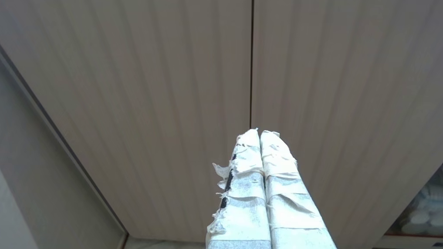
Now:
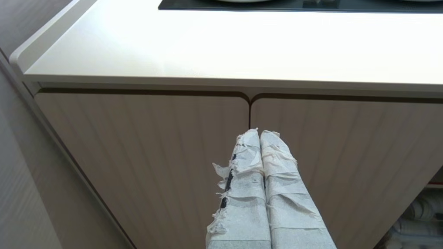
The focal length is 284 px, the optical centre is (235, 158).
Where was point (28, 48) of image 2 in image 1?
out of view
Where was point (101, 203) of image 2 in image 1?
[73, 158]
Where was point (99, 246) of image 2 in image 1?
[73, 212]
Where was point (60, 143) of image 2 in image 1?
[10, 64]
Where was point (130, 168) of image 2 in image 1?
[100, 100]
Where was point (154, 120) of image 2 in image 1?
[123, 12]
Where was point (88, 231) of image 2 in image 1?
[57, 191]
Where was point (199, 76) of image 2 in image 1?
out of view
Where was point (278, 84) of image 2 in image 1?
out of view
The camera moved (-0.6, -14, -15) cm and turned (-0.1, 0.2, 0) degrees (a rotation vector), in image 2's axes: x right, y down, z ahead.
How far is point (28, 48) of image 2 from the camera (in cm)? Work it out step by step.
Match in image 1: out of view, so can't triangulate
Estimated depth ≈ 51.8 cm
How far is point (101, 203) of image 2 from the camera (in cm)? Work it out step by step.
Match in image 1: (73, 158)
Lens distortion: small
Without the rotation = (73, 158) rotated by (0.1, -0.2, 0) degrees = (72, 158)
Disparity in y = 158 - 203 = -45 px
Pixels from centre = 158 - 158 = 0 px
Depth = (focal length * move down - pixels from centre * move ahead) / disparity = (284 * (-14) - 0 * (-15)) / (-45) = (-3976 - 0) / (-45) = -3976 / (-45) = 88.4 cm
